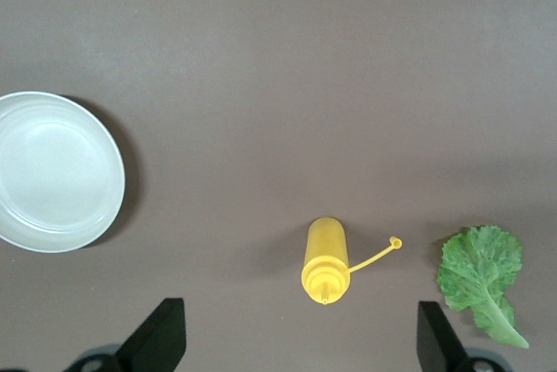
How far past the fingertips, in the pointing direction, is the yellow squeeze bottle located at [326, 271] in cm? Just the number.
20.5
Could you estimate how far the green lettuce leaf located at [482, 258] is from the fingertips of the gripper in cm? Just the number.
41.0
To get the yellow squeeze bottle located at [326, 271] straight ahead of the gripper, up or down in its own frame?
down
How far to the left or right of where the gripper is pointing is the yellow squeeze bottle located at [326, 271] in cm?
0.9 right
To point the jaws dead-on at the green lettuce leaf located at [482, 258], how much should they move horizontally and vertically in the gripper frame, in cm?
21.0 right, 10.1 down
